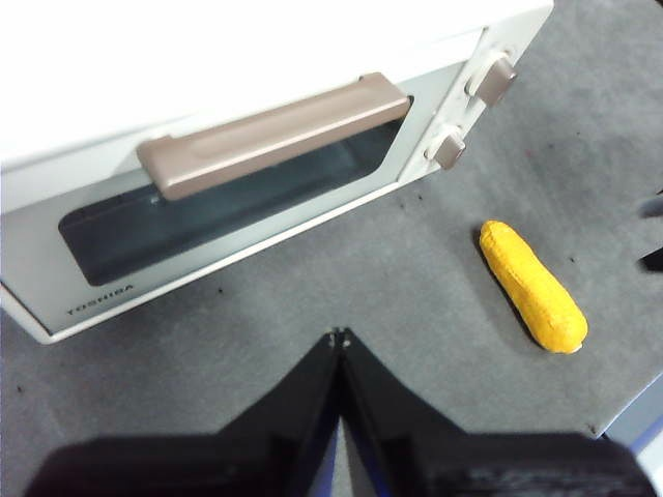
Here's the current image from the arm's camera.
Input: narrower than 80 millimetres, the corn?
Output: Yes.
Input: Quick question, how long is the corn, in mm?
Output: 134 millimetres.
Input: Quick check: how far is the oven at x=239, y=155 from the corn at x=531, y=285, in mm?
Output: 296 millimetres.
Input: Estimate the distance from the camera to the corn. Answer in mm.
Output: 404 millimetres.
